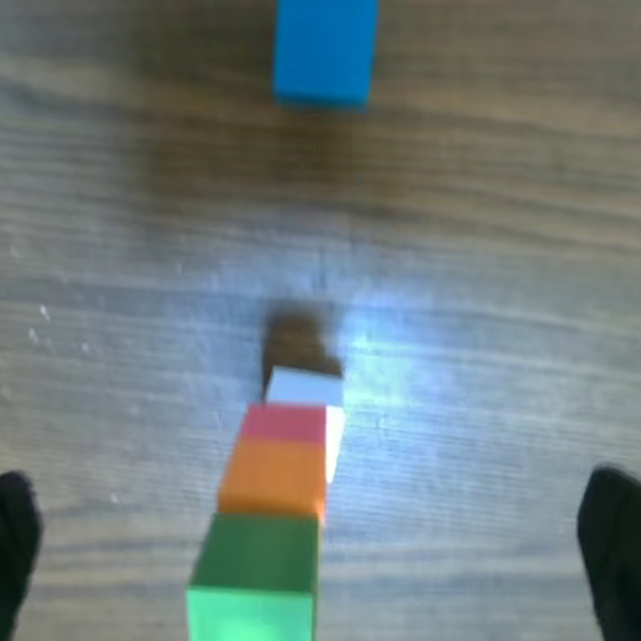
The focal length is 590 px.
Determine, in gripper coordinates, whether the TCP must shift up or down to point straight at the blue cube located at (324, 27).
up
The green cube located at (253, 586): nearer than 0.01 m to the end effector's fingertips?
No.
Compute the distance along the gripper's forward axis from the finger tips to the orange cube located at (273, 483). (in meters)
0.037
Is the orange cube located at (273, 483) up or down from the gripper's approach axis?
down
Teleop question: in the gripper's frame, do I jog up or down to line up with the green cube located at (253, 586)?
down
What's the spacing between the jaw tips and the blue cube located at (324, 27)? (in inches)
4.9
